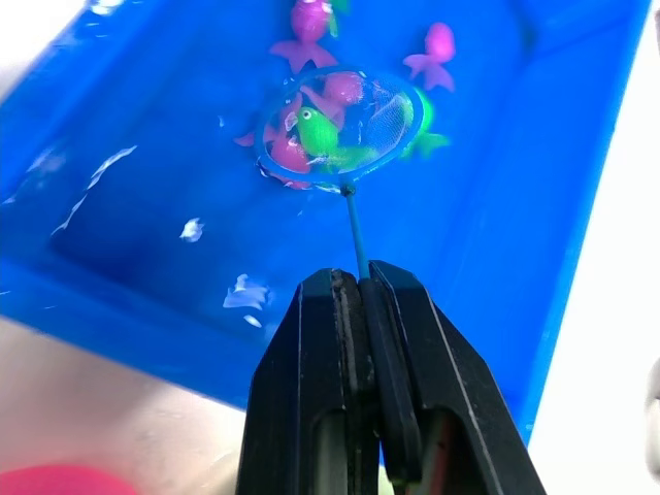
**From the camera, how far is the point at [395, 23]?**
Approximately 211 mm

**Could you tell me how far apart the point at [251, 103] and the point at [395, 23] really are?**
Approximately 94 mm

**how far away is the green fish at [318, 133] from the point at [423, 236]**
Approximately 81 mm

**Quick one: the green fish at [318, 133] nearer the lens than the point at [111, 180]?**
No

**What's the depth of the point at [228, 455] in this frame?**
Approximately 169 mm

